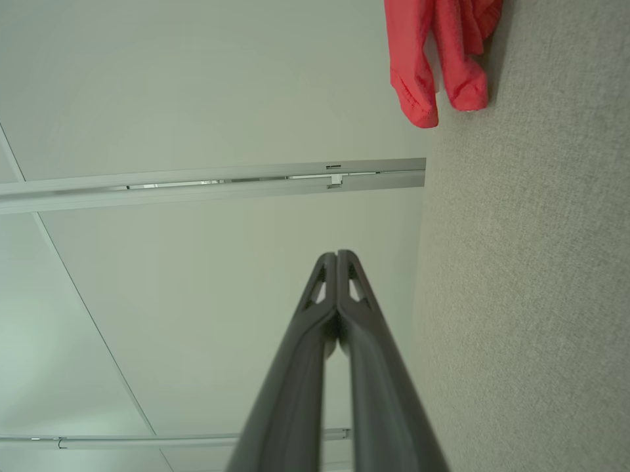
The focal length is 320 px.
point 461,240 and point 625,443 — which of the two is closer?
point 625,443

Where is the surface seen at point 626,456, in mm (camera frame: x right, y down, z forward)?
(138, 99, 131)

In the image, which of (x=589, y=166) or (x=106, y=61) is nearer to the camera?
(x=589, y=166)

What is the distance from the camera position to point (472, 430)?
0.888ft

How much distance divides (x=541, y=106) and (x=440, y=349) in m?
0.252

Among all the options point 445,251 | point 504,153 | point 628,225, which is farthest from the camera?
point 445,251

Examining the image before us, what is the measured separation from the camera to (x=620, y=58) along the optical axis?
0.113 m

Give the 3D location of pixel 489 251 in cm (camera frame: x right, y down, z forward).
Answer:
(11.9, 1.1, 21.5)

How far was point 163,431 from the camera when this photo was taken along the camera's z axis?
1025 mm

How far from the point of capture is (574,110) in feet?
0.448

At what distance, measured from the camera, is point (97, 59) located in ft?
1.798

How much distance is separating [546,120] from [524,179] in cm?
3.3

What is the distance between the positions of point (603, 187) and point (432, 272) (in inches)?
8.40

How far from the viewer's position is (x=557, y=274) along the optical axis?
0.157 metres

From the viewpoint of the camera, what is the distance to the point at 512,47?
0.172 meters

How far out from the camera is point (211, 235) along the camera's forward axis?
718 millimetres

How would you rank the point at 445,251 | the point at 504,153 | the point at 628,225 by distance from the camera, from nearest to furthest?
the point at 628,225, the point at 504,153, the point at 445,251

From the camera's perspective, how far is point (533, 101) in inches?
6.32

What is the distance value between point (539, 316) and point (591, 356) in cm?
3.3

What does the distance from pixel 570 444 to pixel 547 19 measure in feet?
0.714

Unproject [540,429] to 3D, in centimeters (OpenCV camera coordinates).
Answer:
(13.4, 11.5, 18.3)

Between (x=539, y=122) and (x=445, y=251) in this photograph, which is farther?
(x=445, y=251)

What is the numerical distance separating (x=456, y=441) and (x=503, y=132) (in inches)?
11.65
